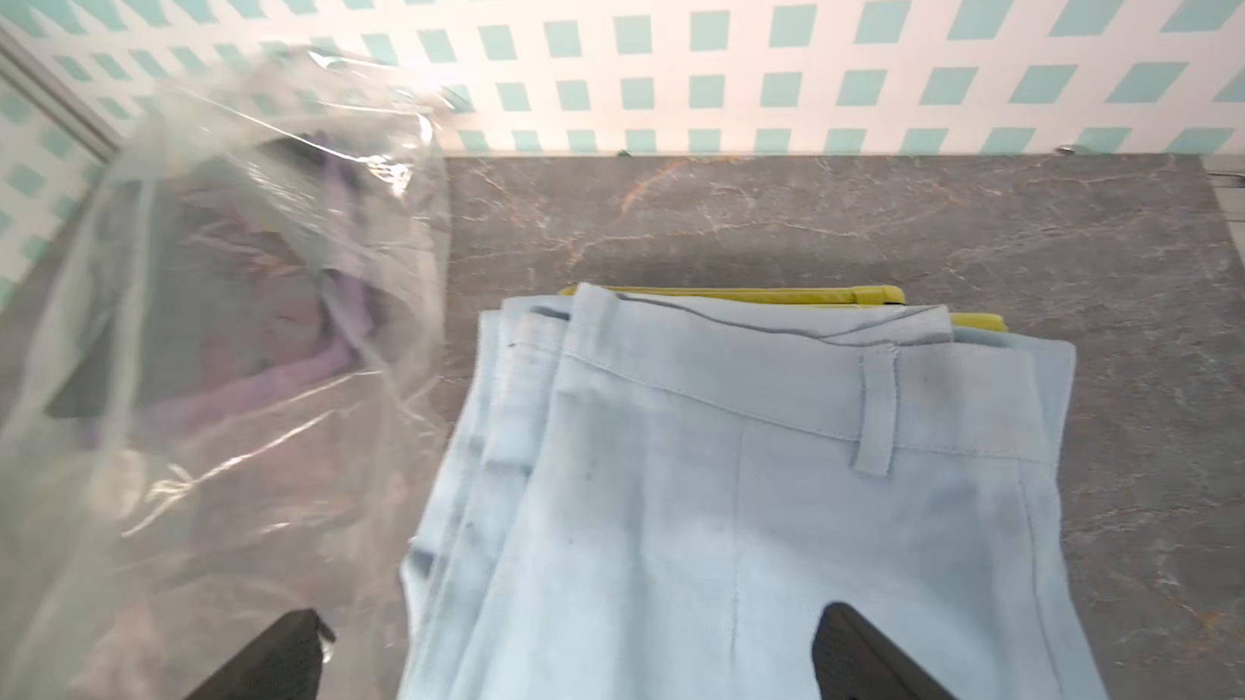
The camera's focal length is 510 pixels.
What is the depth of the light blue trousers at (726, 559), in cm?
21.0
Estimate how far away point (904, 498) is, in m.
0.20
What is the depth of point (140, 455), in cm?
44.4
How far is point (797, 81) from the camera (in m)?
0.42
